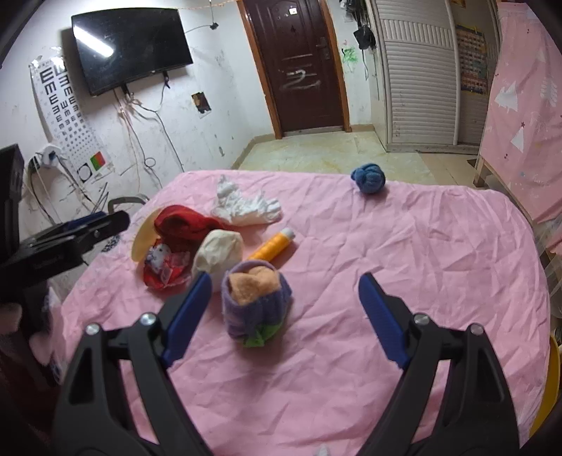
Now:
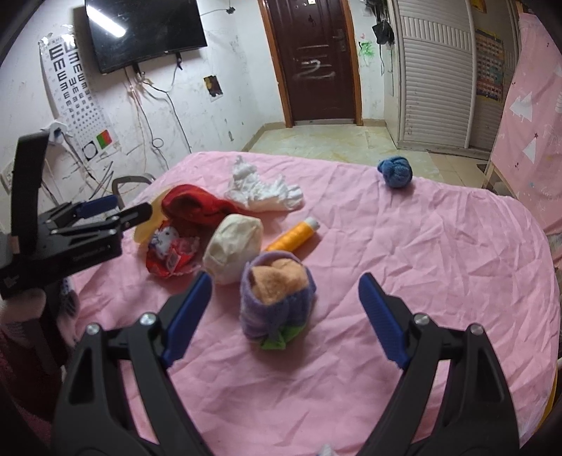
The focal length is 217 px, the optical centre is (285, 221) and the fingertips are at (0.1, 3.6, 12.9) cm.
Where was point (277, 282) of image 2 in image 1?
[250, 286]
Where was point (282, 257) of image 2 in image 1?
[258, 265]
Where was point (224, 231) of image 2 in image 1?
[207, 245]
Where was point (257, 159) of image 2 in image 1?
[240, 176]
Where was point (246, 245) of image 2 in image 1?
[227, 256]
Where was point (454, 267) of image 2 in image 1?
[426, 264]
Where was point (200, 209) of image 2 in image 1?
[188, 227]
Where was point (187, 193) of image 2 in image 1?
[176, 213]
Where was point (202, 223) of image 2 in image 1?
[190, 239]
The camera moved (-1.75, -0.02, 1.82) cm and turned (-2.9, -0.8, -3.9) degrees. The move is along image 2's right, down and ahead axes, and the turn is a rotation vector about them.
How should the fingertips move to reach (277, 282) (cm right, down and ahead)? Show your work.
Match in image 1: (250, 286)
Lens distortion: too large to triangulate
Estimated depth ~ 10.8 cm
Right of the camera ~ -0.4 cm
Down from the camera ~ 3.2 cm
From the fingertips = (right, down, depth) - fingertips = (-0.4, 3.2, 10.8) - (0.1, 3.6, 12.9) = (-0.5, -0.4, -2.1) cm
If I closed now, would that point be between the fingertips? maybe
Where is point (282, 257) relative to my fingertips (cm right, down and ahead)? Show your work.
Match in image 1: (258, 265)
Lens distortion: small
Corrected for the turn = (258, 265) rotated by (2.9, 0.8, 3.9) degrees = (259, 252)
Disparity in x = 259 - 282 = -23 px
Pixels from centre = 259 - 285 = -26 px
Depth = (focal length * move right - pixels from centre * move ahead) / disparity = (217 * (-1.75) - (-26) * 1.82) / (-23) = (-379.75 - (-47.32)) / (-23) = -332.43 / (-23) = 14.5 cm
Right of the camera = (x - centre x) * depth / focal length = (282 - 285) * 14.5 / 217 = -0.2 cm
Down from the camera = (y - centre y) * depth / focal length = (257 - 221) * 14.5 / 217 = 2.4 cm
From the fingertips = (right, down, depth) - fingertips = (-0.2, 2.4, 14.5) - (0.1, 3.6, 12.9) = (-0.3, -1.2, 1.6) cm
If I closed now, would that point be between the fingertips? no
